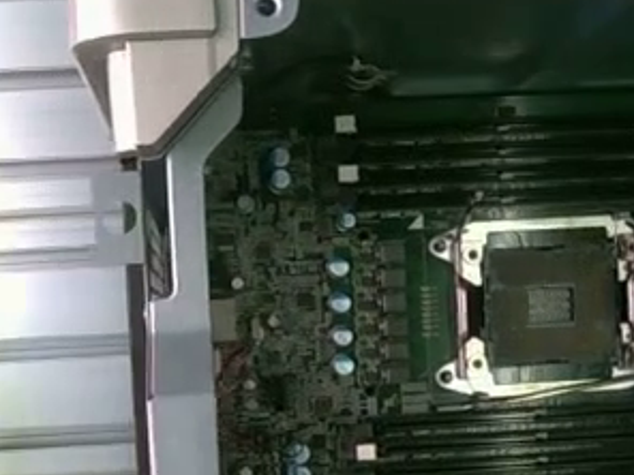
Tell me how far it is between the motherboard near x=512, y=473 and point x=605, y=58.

Straight line: 17.0 cm.

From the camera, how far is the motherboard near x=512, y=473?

36.2 cm from the camera.

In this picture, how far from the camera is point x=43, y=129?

Maybe 37.1 cm.

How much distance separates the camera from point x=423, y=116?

The depth is 36.9 cm.

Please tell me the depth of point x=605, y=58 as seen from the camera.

Point x=605, y=58 sits about 33.5 cm away.

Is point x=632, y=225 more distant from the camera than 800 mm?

no

